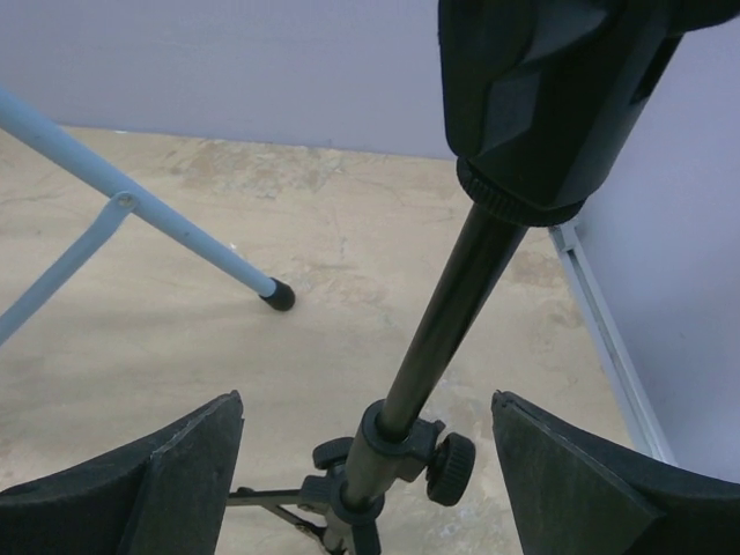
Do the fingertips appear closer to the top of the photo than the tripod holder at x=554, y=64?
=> No.
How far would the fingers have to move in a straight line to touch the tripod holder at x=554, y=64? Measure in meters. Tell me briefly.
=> I'd put it at 0.11 m.
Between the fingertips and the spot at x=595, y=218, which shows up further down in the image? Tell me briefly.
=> The fingertips are further down in the image.
